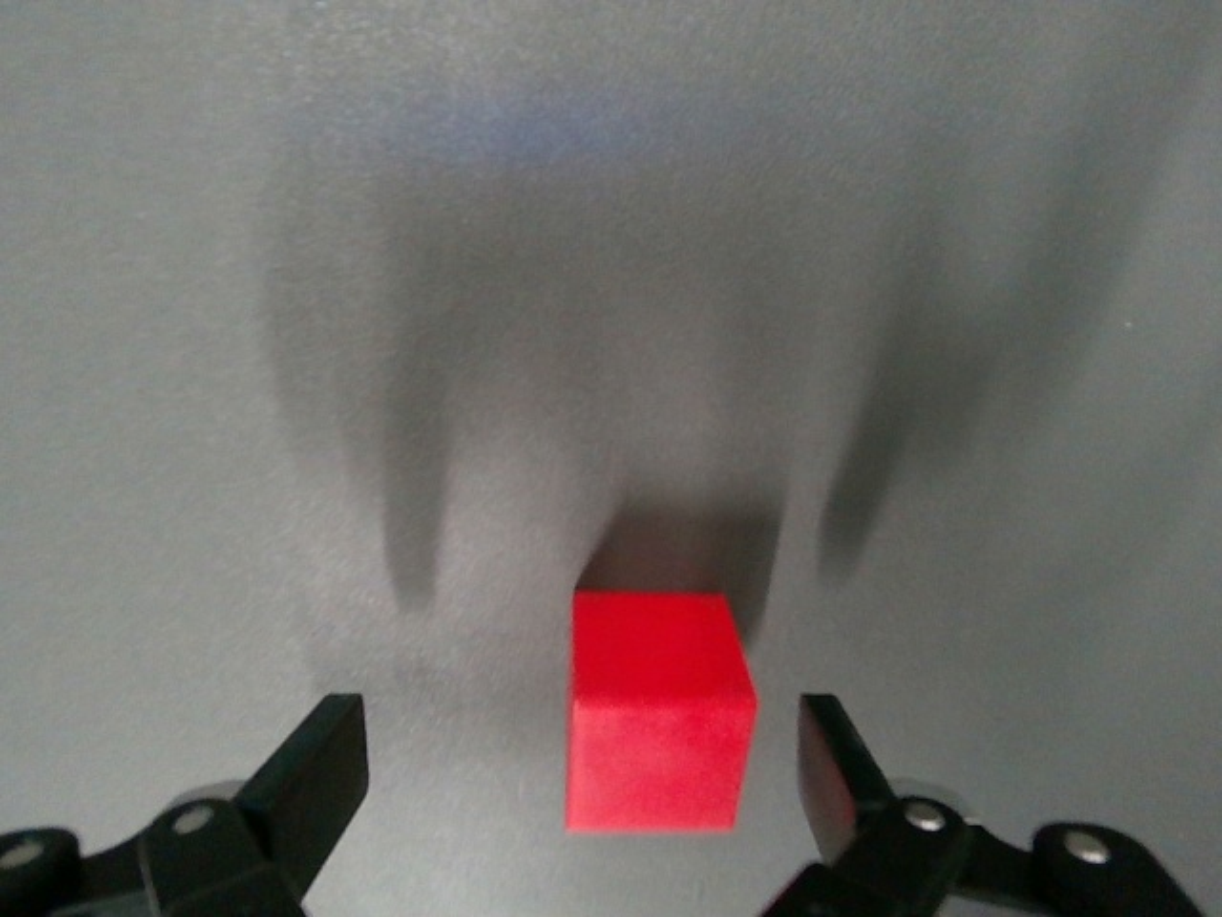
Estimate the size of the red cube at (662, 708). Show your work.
Physical size ≈ 4.6 cm
Endpoints: (658, 831), (666, 594)
Size in the image = √((666 − 658)² + (831 − 594)²) = 237 px
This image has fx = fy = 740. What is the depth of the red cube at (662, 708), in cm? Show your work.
Distance from the camera = focal length × physical size ÷ size in the image = 740 × 4.6 ÷ 237 = 14.4 cm
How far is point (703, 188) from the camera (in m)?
0.13
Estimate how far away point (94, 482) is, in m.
0.14
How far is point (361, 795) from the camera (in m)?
0.15
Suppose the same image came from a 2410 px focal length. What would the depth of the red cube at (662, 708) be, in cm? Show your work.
Distance from the camera = focal length × physical size ÷ size in the image = 2410 × 4.6 ÷ 237 = 46.8 cm
